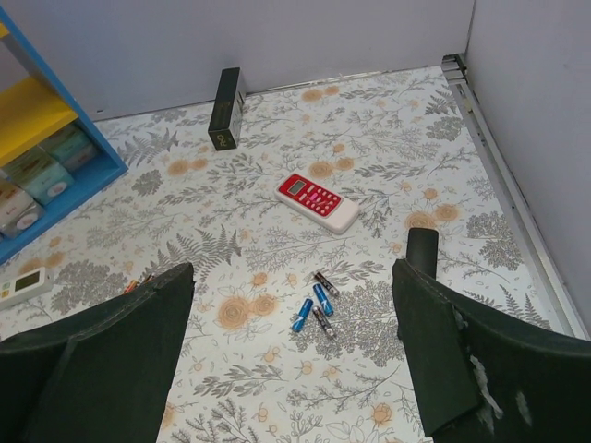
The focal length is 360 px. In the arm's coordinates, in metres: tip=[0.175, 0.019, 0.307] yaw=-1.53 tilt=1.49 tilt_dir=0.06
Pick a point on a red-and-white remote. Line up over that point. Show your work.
Red-and-white remote: pixel (333, 211)
Going straight down, the gripper lands at: (344, 401)
Error right in the picture ≈ 0.003 m
Error up in the picture ≈ 0.245 m
Picture right, in the arm's axes = (cos(yaw), sin(yaw)) = (cos(-1.53), sin(-1.53)) = (0.041, -0.999)
Picture up, in the arm's axes = (-sin(yaw), cos(yaw)) = (0.999, 0.041)
Move = error right × picture right + error up × picture up = 0.003 × (0.041, -0.999) + 0.245 × (0.999, 0.041) = (0.245, 0.007) m
Target = tip + move = (0.175, 0.019) + (0.245, 0.007) = (0.420, 0.026) m
Distance to move = √(0.245² + 0.007²) = 0.245 m
Lined up before the move (within 0.02 m)? 0.245 ≥ 0.02, so no
